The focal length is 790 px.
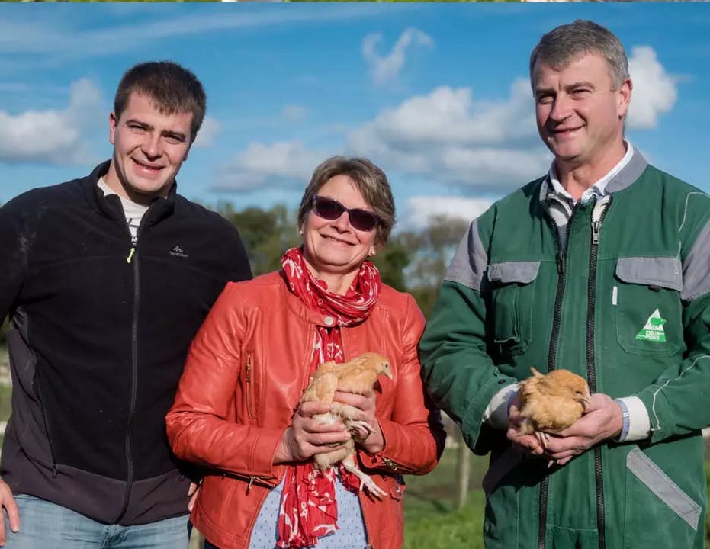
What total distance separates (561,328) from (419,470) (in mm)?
926

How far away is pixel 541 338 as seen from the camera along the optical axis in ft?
10.6

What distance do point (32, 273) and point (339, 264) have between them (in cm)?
136

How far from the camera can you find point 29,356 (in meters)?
3.55

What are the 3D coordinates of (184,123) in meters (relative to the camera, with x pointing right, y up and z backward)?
(-0.80, 0.71, -3.70)

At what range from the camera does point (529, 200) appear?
141 inches

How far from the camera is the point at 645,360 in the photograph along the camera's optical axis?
312 centimetres

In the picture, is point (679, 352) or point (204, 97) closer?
point (679, 352)

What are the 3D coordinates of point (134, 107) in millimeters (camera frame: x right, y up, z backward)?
(-1013, 765, -3625)

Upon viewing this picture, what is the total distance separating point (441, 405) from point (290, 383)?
67 centimetres

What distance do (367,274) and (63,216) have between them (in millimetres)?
1406

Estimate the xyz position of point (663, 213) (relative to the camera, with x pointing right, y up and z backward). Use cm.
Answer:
(126, 25, -322)

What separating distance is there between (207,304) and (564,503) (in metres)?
1.83

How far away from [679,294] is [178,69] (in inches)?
96.4

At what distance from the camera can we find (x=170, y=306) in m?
3.62

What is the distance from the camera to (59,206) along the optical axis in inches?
141

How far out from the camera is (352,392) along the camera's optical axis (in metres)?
3.23

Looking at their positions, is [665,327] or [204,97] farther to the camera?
[204,97]

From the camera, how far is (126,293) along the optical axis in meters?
3.53

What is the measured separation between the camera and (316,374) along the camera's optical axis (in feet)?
10.7
